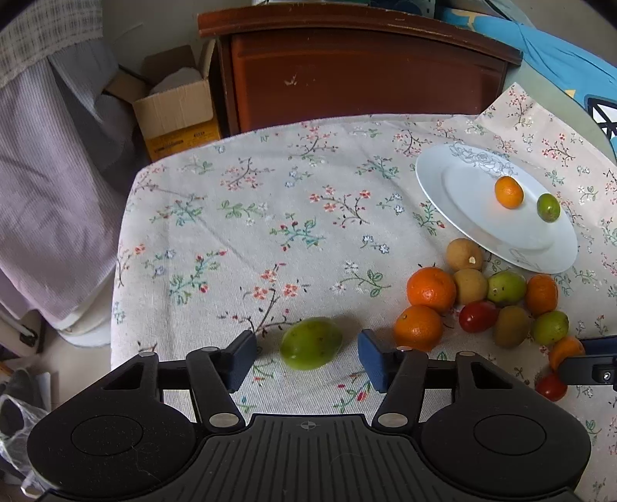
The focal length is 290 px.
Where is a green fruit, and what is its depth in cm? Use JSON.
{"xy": [311, 343], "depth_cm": 14.3}
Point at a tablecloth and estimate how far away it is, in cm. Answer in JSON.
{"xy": [270, 216], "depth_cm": 23.5}
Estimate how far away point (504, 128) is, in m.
0.359
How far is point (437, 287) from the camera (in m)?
0.163
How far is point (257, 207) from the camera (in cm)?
24.3
